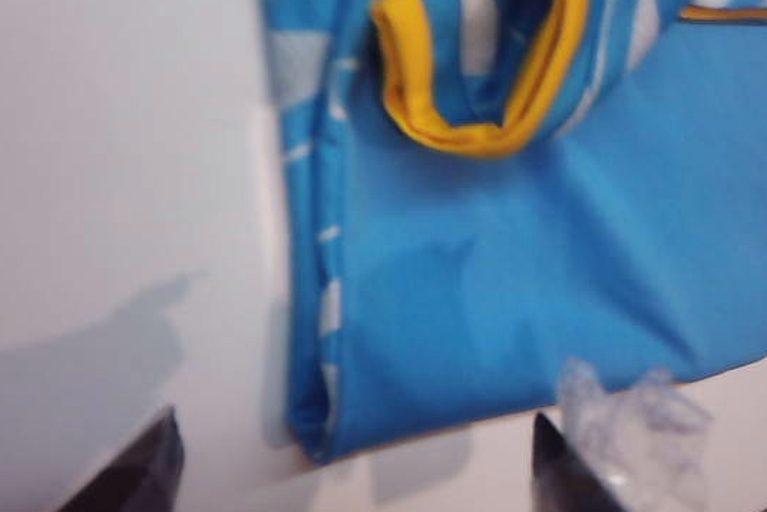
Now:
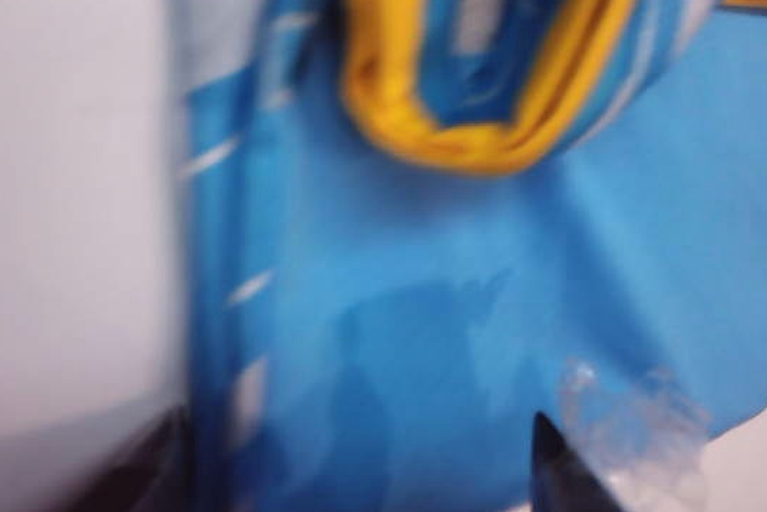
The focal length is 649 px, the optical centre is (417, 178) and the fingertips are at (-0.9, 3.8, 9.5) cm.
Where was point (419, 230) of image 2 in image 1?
[449, 200]
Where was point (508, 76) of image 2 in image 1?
[506, 88]
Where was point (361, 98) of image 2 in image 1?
[395, 111]
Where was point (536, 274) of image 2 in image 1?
[545, 236]
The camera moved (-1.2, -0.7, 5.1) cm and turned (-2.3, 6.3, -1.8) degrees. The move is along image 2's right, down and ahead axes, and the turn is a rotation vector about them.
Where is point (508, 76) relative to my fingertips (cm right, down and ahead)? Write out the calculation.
In image 1: (506, 88)
Lens distortion: small
With the camera's turn undone = (506, 88) rotated by (2.3, -6.3, 1.8) degrees = (438, 64)
Shift in x = 438 - 508 = -70 px
Pixels from centre = 438 - 417 = 21 px
Depth = (focal length · move right - pixels from centre · move ahead) / shift = (649 · (-1.2) - 21 · 5.1) / (-70) = (-778.8 - 107.1) / (-70) = -885.9 / (-70) = 12.7 cm
Right of the camera = (x - centre x) · depth / focal length = (508 - 417) · 12.7 / 649 = 1.8 cm
Down from the camera = (y - centre y) · depth / focal length = (76 - 178) · 12.7 / 649 = -2.0 cm
Offset = (right, down, depth) - fingertips = (1.8, -2.0, 12.7) - (-0.9, 3.8, 9.5) = (2.7, -5.8, 3.2) cm
Would closing now pinch that exact spot? no
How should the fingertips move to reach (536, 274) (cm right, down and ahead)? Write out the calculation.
In image 1: (545, 236)
Lens distortion: small
With the camera's turn undone = (545, 236) rotated by (2.3, -6.3, 1.8) degrees = (470, 212)
Shift in x = 470 - 536 = -66 px
Pixels from centre = 470 - 417 = 53 px
Depth = (focal length · move right - pixels from centre · move ahead) / shift = (649 · (-1.2) - 53 · 5.1) / (-66) = (-778.8 - 270.3) / (-66) = -1049.1 / (-66) = 15.9 cm
Right of the camera = (x - centre x) · depth / focal length = (536 - 417) · 15.9 / 649 = 2.9 cm
Down from the camera = (y - centre y) · depth / focal length = (274 - 178) · 15.9 / 649 = 2.4 cm
Offset = (right, down, depth) - fingertips = (2.9, 2.4, 15.9) - (-0.9, 3.8, 9.5) = (3.8, -1.4, 6.4) cm
Would closing now pinch that exact spot? no
